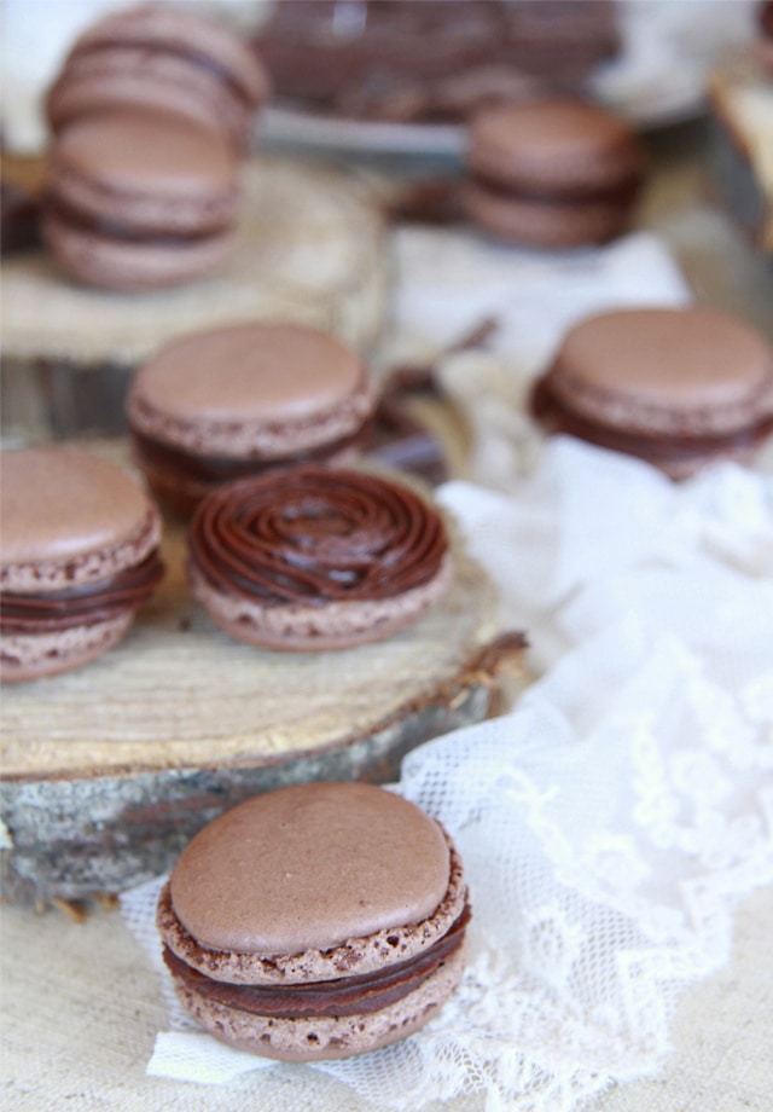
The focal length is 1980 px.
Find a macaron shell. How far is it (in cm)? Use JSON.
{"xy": [315, 959], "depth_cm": 28.5}
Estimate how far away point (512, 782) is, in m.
0.34
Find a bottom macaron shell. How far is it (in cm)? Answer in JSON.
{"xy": [326, 1029], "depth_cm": 29.0}
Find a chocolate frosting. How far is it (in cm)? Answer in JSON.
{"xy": [327, 991], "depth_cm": 28.8}
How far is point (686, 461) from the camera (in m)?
0.42
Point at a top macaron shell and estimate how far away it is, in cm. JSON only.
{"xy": [311, 870], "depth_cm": 29.4}
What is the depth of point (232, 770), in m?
0.32
